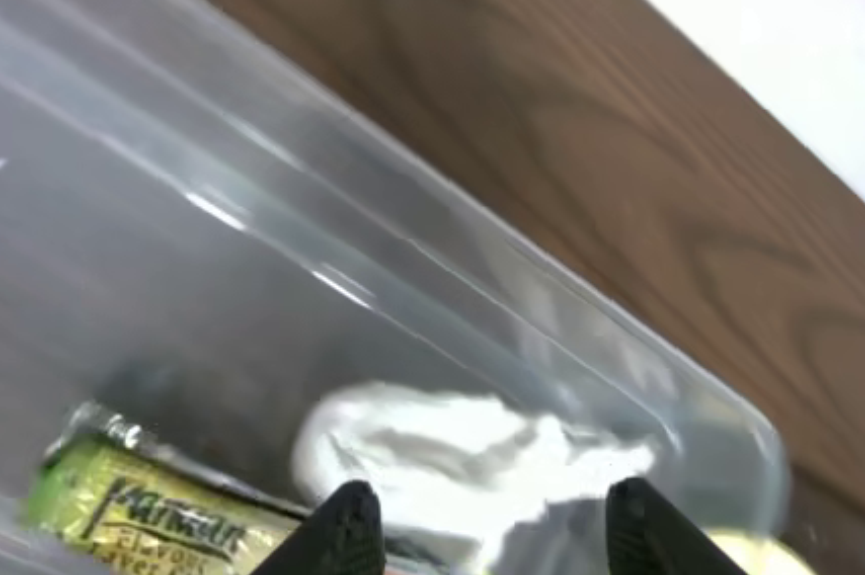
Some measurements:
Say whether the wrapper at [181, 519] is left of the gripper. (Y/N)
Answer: Y
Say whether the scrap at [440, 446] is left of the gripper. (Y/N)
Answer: Y
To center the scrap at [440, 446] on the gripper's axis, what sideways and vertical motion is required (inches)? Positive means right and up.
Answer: (-0.6, -2.9)
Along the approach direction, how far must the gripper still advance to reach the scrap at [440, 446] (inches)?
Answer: 4.0
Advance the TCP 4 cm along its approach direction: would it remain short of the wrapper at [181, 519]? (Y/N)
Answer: Y
